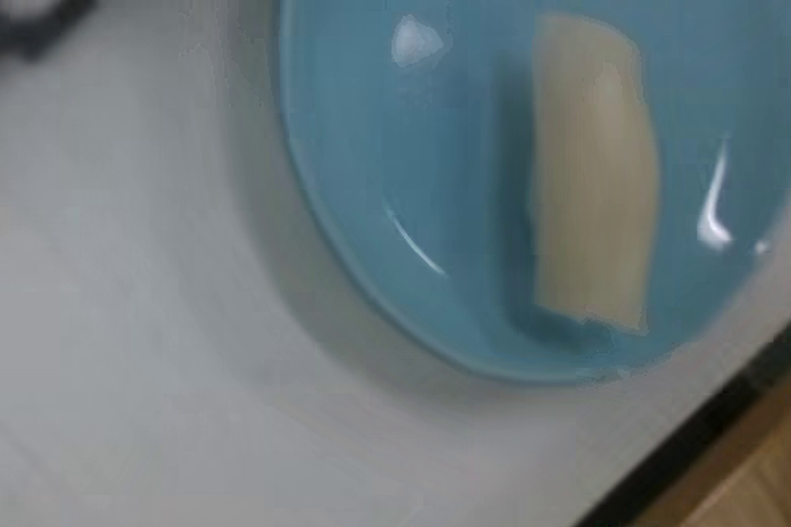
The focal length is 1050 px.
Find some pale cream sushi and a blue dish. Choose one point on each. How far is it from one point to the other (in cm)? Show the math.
Pale cream sushi: at (591, 169), depth ≈ 34.1 cm
Blue dish: at (382, 129), depth ≈ 34.6 cm
Gap in the image plane ≈ 7.0 cm
Depth gap = 34.6 − 34.1 = 0.5 cm
Total distance = √(gap in the image plane² + depth gap²) = √(7.0² + 0.5²) = 7.0 cm
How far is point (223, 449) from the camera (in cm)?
34.7
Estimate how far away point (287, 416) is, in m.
0.354
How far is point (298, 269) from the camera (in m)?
0.348
